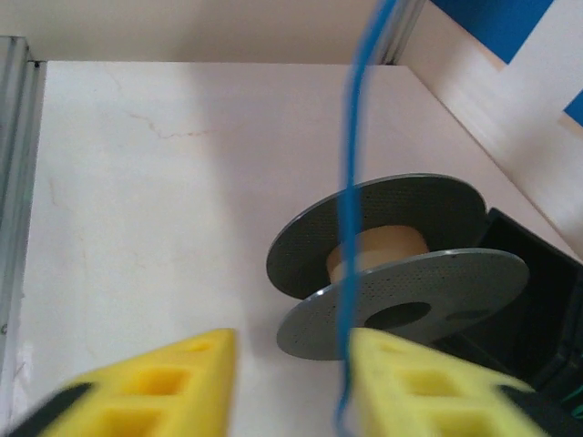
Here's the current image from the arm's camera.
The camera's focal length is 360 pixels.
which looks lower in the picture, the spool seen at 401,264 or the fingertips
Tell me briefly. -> In the picture, the fingertips appear lower than the spool seen at 401,264.
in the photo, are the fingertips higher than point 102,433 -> Yes.
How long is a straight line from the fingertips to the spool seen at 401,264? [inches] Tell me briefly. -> The spool seen at 401,264 lies roughly 5 in from the fingertips.
